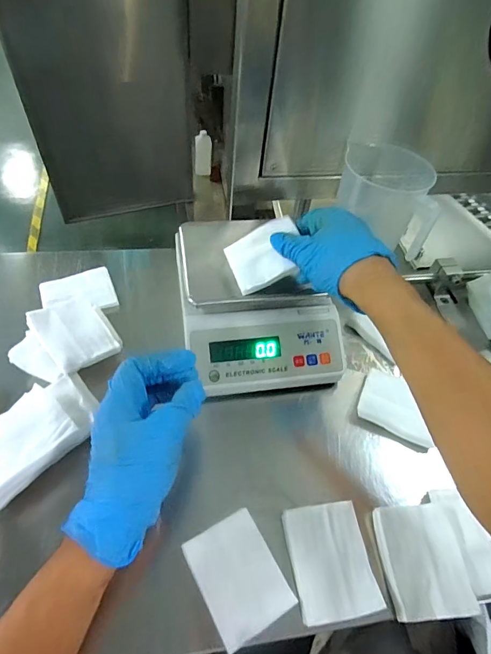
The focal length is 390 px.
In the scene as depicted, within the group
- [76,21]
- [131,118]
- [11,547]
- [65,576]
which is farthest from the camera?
[131,118]

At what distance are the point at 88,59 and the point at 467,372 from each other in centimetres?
155.5

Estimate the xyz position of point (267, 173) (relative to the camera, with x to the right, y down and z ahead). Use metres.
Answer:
(0.031, -0.212, 0.544)

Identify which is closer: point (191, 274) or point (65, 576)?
point (65, 576)

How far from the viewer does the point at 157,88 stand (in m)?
1.504

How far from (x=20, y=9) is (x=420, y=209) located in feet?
4.520

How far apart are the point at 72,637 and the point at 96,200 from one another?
63.17 inches

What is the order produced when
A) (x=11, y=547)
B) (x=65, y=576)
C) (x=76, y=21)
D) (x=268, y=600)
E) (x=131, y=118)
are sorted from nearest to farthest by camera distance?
(x=65, y=576) < (x=268, y=600) < (x=11, y=547) < (x=76, y=21) < (x=131, y=118)

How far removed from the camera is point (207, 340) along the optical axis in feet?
1.475

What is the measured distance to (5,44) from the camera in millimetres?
1203

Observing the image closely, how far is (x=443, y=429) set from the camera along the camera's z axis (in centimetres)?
32.1

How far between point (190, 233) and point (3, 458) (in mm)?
345

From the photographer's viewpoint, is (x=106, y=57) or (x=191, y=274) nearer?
(x=191, y=274)

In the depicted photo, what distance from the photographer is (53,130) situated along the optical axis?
140.9 cm

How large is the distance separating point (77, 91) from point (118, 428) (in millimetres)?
1477

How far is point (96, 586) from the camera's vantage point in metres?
0.297

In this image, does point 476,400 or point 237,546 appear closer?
point 476,400

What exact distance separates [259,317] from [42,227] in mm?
1759

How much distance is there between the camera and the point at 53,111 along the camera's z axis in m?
1.378

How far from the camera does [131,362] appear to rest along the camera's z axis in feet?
1.121

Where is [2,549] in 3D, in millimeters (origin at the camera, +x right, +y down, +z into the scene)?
(-241, 221, 391)

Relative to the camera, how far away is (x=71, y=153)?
4.880 ft

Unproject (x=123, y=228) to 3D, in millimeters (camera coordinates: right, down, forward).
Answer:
(-636, -513, 2044)
